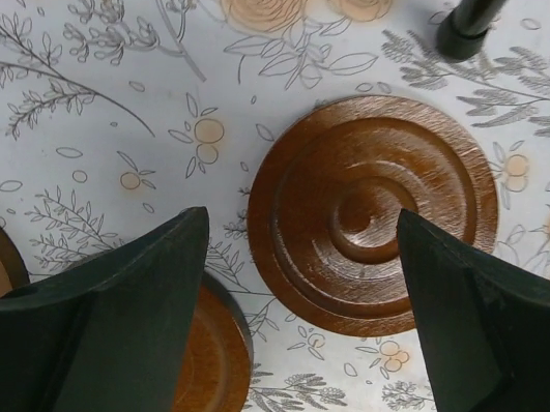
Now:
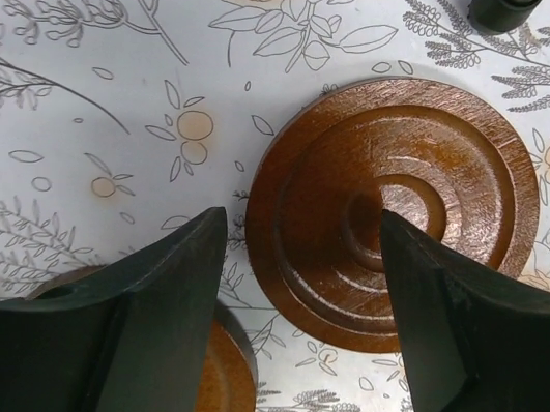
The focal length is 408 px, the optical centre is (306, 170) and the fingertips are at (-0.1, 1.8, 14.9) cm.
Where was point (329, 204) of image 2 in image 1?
[318, 200]
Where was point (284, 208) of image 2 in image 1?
[280, 203]
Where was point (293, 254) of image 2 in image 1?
[287, 243]
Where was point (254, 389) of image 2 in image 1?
[249, 368]
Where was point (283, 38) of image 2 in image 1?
[283, 62]
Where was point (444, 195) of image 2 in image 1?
[416, 196]
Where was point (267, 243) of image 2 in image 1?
[265, 234]
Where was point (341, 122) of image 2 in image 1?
[328, 131]
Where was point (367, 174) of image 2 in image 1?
[350, 175]
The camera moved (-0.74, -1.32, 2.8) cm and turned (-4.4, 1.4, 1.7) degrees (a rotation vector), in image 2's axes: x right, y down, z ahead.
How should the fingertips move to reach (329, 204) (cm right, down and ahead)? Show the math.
Match in image 1: (318, 200)
Lens distortion: small
Corrected for the turn = (318, 200) rotated by (4.4, -1.4, -1.7) degrees = (308, 168)
Shift in y = 168 - 204 = -36 px
Pixels from centre = 168 - 170 = -2 px
Depth = (focal length · move down - pixels from centre · move ahead) / shift = (408 · (-1.32) - (-2) · 2.8) / (-36) = (-538.56 - (-5.6)) / (-36) = -532.96 / (-36) = 14.8 cm
Right of the camera = (x - centre x) · depth / focal length = (329 - 306) · 14.8 / 408 = 0.8 cm
Down from the camera = (y - centre y) · depth / focal length = (204 - 170) · 14.8 / 408 = 1.2 cm
From the fingertips = (right, down, depth) - fingertips = (0.8, 1.2, 14.8) - (-0.1, 1.8, 14.9) = (0.9, -0.6, -0.1) cm
Would closing now pinch that exact spot? yes
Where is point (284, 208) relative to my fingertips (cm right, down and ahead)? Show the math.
Match in image 1: (280, 203)
Lens distortion: small
Corrected for the turn = (280, 203) rotated by (4.4, -1.4, -1.7) degrees = (271, 173)
Shift in y = 173 - 208 = -35 px
Pixels from centre = 173 - 170 = 3 px
Depth = (focal length · move down - pixels from centre · move ahead) / shift = (408 · (-1.32) - 3 · 2.8) / (-35) = (-538.56 - 8.4) / (-35) = -546.96 / (-35) = 15.6 cm
Right of the camera = (x - centre x) · depth / focal length = (284 - 306) · 15.6 / 408 = -0.8 cm
Down from the camera = (y - centre y) · depth / focal length = (208 - 170) · 15.6 / 408 = 1.5 cm
From the fingertips = (right, down, depth) - fingertips = (-0.8, 1.5, 15.6) - (-0.1, 1.8, 14.9) = (-0.7, -0.3, 0.7) cm
Would closing now pinch that exact spot? maybe
